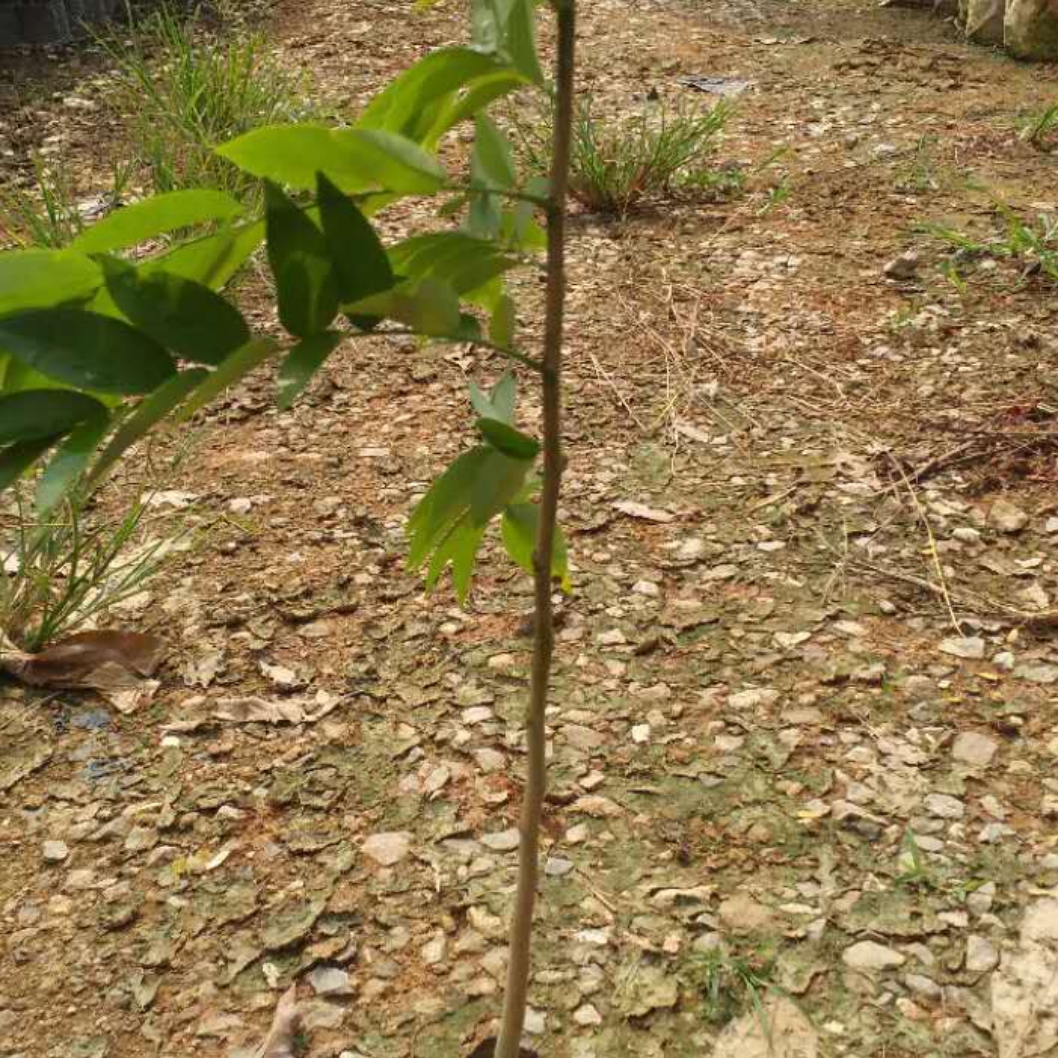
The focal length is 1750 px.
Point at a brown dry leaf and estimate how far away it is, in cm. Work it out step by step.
Pixel: (95, 664)
Endpoints: (2, 664), (163, 660)
Apparent size = sqrt((163 - 2)^2 + (664 - 660)^2) = 161 px
Actual size ≈ 11.2 cm
Distance from the camera = focal length * actual size / apparent size = 1750 * 11.2 / 161 = 121.7 cm
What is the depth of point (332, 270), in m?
0.581
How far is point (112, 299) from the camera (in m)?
0.587
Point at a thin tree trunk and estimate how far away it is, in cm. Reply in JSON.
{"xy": [554, 458], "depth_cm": 67.4}
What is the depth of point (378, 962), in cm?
100.3
